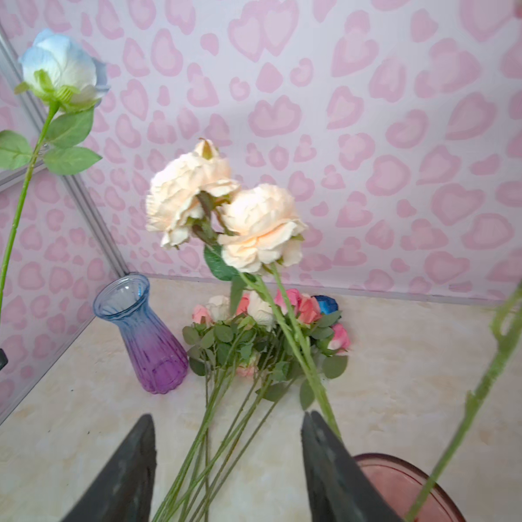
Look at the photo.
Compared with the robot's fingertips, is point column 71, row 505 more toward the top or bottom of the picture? bottom
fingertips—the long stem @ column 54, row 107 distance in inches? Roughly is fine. 13
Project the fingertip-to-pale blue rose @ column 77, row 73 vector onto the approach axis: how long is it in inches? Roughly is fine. 11
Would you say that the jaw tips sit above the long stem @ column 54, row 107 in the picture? no
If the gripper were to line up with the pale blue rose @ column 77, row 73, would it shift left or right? left
